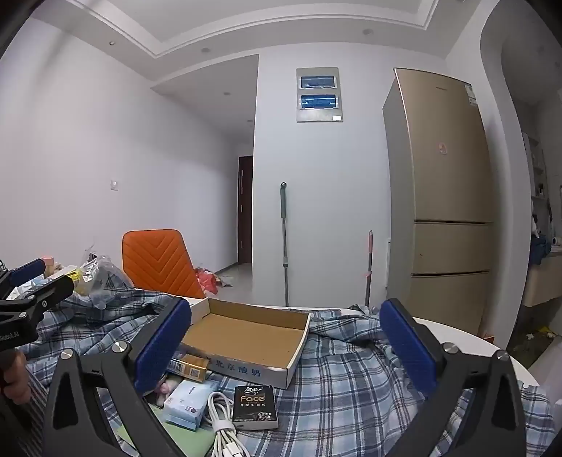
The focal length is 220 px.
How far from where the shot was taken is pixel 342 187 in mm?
1429

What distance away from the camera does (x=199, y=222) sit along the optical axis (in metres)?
3.109

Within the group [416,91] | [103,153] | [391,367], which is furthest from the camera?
[103,153]

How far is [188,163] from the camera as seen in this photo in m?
2.756

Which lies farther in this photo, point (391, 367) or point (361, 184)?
point (361, 184)

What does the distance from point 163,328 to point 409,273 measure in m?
1.096

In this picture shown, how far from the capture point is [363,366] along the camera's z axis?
0.287 meters

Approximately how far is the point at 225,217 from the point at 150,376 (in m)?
4.005

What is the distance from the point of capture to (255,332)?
406 millimetres

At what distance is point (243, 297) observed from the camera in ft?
8.734

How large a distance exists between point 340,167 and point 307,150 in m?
0.255

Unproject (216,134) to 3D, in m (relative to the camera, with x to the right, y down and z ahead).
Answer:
(-1.094, -1.613, 3.468)

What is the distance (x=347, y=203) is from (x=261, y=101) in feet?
3.327

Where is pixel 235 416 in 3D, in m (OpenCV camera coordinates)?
(-0.050, 0.201, 0.173)

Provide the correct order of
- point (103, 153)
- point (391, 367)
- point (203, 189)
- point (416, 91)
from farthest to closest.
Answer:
point (203, 189) > point (103, 153) > point (416, 91) > point (391, 367)

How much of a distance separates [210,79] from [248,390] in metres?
2.554

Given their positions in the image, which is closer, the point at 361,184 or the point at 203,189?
the point at 361,184

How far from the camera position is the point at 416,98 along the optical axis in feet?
2.712

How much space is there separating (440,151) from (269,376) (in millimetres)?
1119

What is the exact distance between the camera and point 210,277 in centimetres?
256.1

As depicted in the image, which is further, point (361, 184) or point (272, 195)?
point (272, 195)

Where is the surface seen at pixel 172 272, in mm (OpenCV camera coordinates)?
(-539, 217, 1006)

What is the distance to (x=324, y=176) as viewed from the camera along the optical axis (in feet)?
4.768
